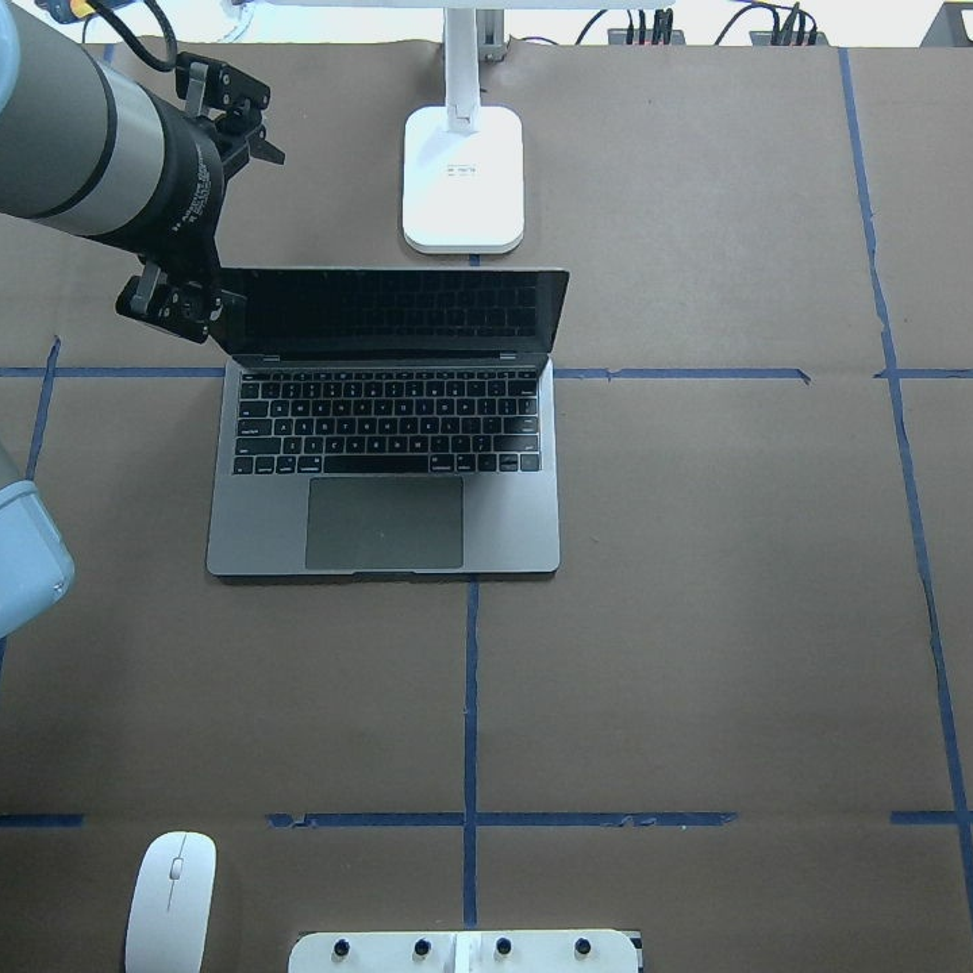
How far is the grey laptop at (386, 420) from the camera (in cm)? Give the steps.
Edge pixels: (218, 420), (554, 420)
Actual size: about 31.0 cm
Size in the image = 554 - 218 = 336 px
Focal length: about 950 px
Distance from the camera = focal length * actual size / size in the image = 950 * 31.0 / 336 = 87.6 cm
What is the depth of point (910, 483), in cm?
86.1
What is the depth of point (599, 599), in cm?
82.0
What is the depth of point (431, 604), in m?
0.820
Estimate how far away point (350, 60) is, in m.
1.028
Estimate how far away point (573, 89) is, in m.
1.020
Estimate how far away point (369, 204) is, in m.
0.964
